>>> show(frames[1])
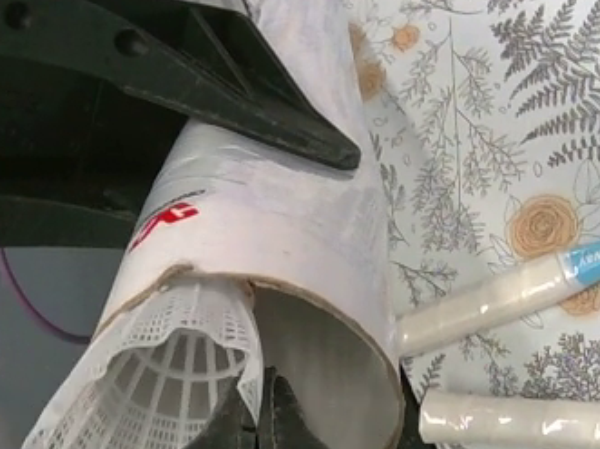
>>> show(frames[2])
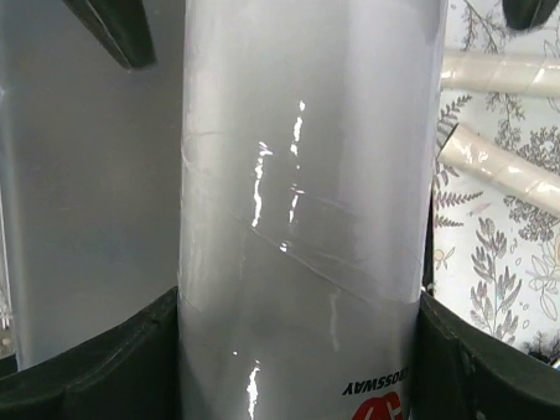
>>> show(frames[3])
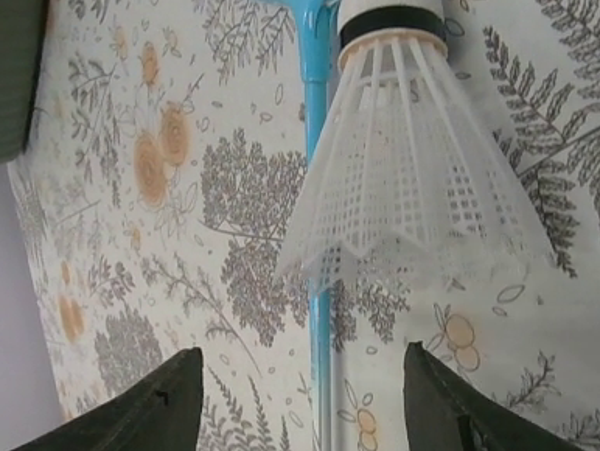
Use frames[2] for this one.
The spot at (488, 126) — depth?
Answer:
approx. 35.6 cm
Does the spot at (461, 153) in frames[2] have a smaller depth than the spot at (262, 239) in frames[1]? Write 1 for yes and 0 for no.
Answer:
0
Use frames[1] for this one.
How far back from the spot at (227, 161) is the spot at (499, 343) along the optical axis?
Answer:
approx. 19.9 cm
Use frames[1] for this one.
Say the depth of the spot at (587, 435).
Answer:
approx. 33.8 cm
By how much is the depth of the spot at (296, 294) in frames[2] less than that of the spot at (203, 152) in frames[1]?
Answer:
11.8 cm
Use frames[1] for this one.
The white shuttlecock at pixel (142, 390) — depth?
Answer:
approx. 15.8 cm
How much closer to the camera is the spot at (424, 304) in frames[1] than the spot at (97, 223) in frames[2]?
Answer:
11.8 cm
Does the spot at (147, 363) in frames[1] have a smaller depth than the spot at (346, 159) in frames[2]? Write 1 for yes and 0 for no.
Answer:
0
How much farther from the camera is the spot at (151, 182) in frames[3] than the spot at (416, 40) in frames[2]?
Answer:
23.4 cm
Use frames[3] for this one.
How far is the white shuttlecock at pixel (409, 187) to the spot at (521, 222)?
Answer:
approx. 2.6 cm
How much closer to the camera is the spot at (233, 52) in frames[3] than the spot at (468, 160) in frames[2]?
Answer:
9.5 cm
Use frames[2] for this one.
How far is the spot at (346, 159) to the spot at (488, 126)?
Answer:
approx. 30.1 cm
